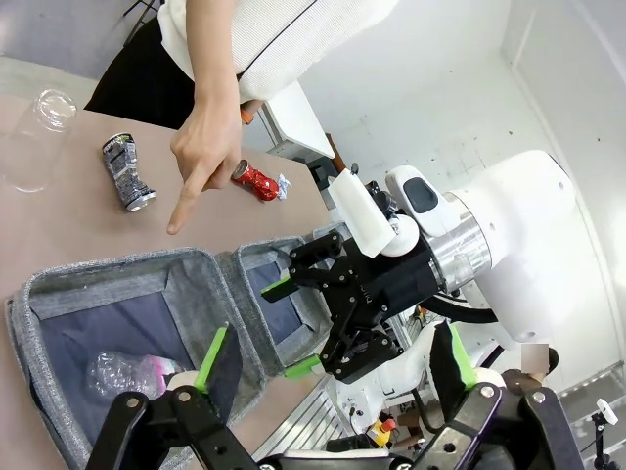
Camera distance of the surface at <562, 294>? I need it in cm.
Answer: It's roughly 31.0 centimeters from the lens.
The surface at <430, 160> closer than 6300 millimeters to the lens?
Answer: yes
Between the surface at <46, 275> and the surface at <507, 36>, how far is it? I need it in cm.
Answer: Somewhere around 397.3 centimeters.
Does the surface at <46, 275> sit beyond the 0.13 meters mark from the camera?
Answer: yes
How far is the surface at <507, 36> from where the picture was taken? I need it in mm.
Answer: The surface at <507, 36> sits about 2825 millimeters away.
